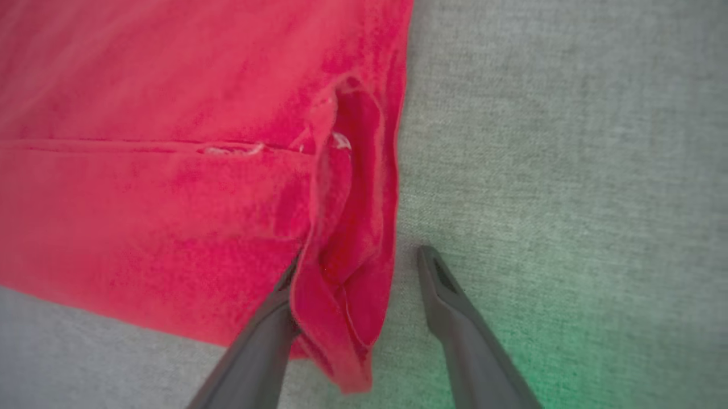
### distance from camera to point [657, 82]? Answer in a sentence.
From where the picture was taken, point [657, 82] is about 0.082 m away.

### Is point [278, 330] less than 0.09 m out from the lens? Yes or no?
yes

